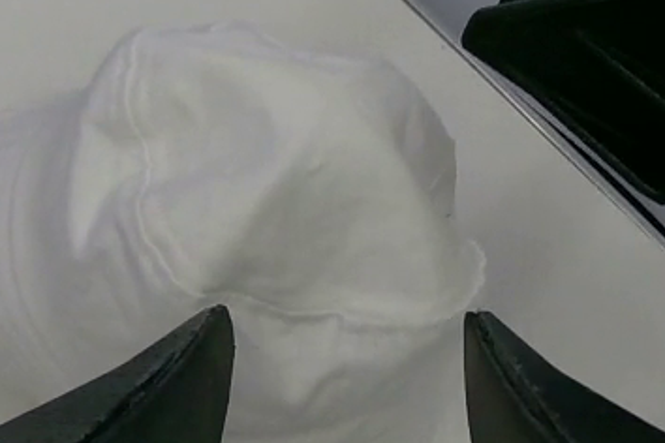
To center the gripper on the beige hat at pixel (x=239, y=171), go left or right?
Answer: Left
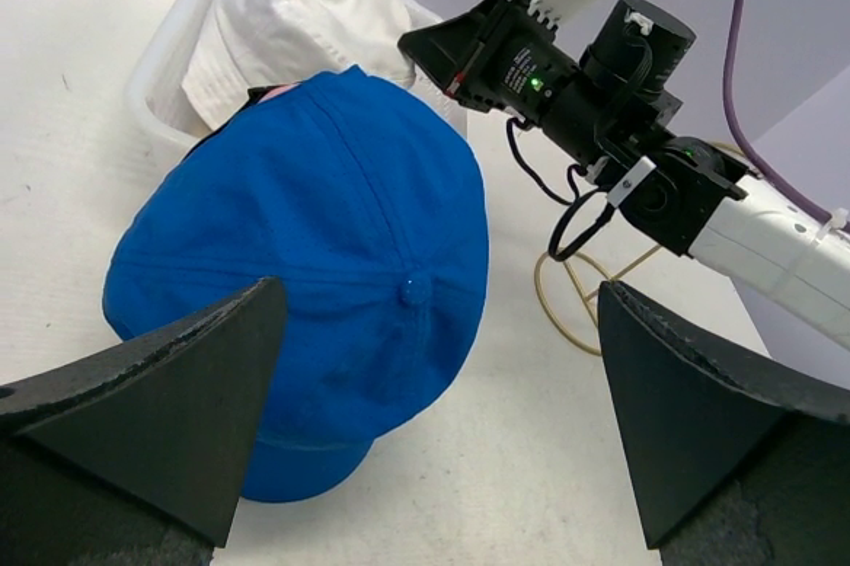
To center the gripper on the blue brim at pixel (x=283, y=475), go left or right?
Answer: Left
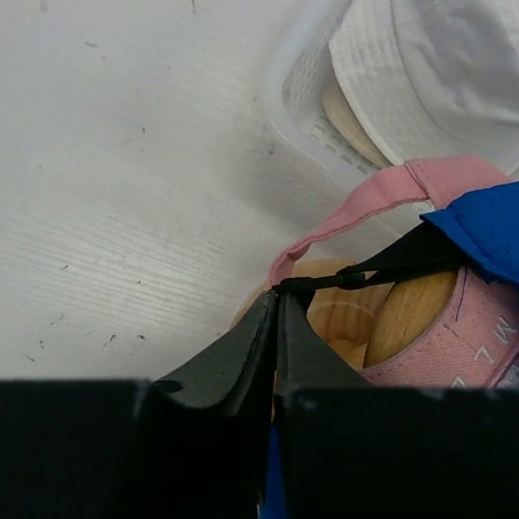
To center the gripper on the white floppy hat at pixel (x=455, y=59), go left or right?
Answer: Right
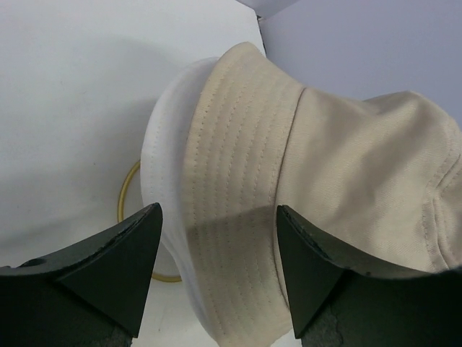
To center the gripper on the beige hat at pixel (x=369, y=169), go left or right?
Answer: Right
